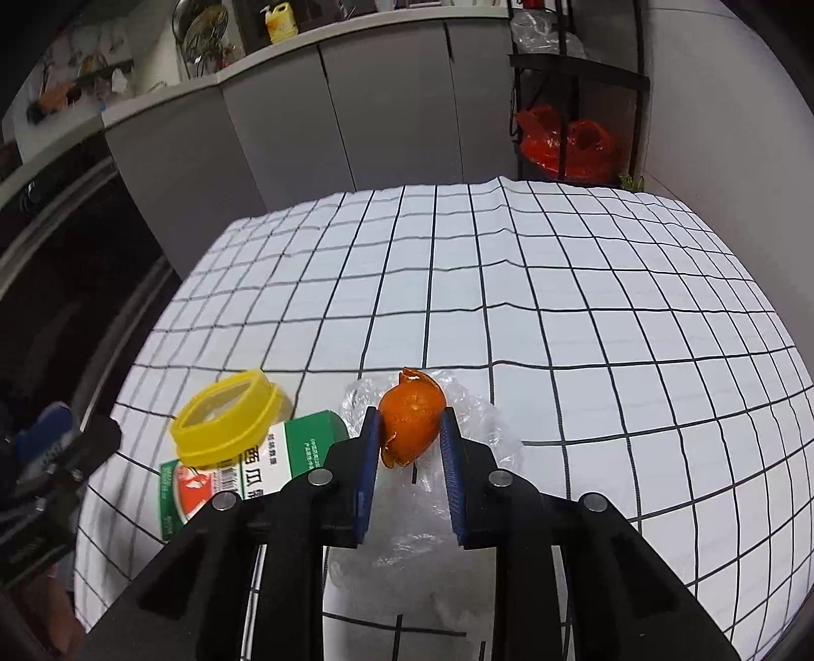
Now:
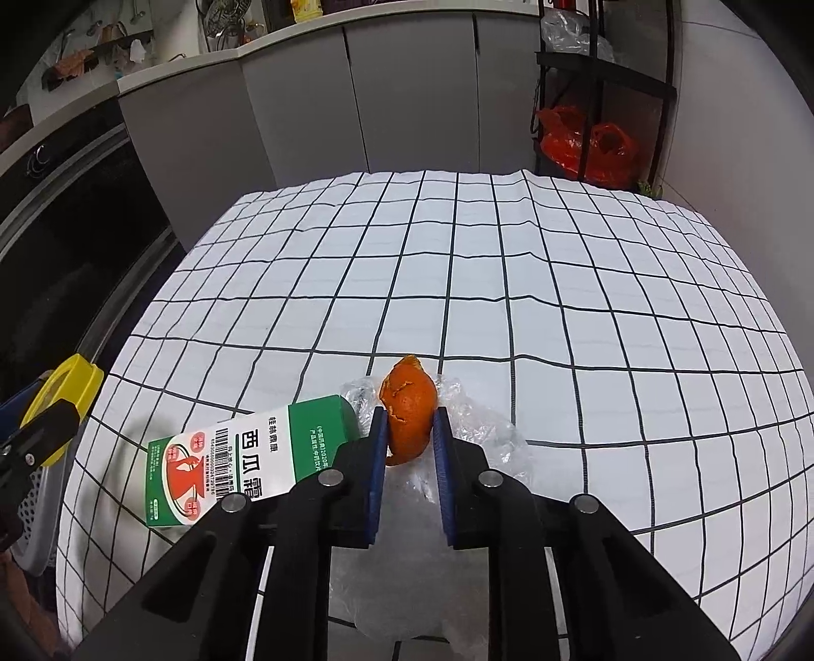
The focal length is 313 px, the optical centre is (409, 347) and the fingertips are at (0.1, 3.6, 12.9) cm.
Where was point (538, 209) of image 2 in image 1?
[514, 216]
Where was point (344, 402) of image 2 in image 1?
[334, 416]
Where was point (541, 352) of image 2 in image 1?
[518, 357]
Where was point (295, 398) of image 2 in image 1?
[291, 416]
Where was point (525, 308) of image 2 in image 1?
[502, 316]
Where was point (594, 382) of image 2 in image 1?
[573, 380]
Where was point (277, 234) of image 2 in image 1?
[266, 260]
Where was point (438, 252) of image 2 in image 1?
[419, 267]
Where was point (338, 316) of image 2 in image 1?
[327, 336]
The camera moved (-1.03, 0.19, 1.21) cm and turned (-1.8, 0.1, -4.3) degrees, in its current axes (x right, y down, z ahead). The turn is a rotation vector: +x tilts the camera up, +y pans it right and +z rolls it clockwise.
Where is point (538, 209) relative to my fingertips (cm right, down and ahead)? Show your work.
In image 1: (514, 216)
Lens distortion: too large to triangulate
Depth ≈ 25.8 cm
Right of the camera ≈ 12.2 cm
Down from the camera ≈ -13.0 cm
Offset = (right, down, depth) - fingertips = (12.2, -13.0, 25.8) - (0.1, 3.6, 12.9) = (12.1, -16.6, 12.9) cm
Would the fingertips close on that exact spot? no
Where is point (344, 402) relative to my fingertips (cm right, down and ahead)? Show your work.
In image 1: (334, 416)
Lens distortion: too large to triangulate
Depth ≈ 13.7 cm
Right of the camera = (x - centre x) × depth / focal length = (344 - 409) × 13.7 / 313 = -2.8 cm
Down from the camera = (y - centre y) × depth / focal length = (402 - 347) × 13.7 / 313 = 2.4 cm
Offset = (right, down, depth) - fingertips = (-2.8, 2.4, 13.7) - (0.1, 3.6, 12.9) = (-2.9, -1.2, 0.8) cm
Would the fingertips close on that exact spot? maybe
